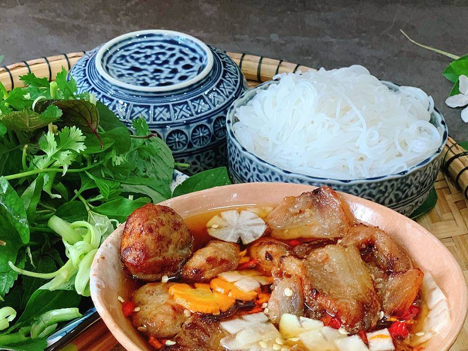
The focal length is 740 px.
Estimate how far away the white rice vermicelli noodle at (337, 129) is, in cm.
47.3
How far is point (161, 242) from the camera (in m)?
0.358
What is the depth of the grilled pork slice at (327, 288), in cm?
35.4
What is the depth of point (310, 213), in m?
0.385
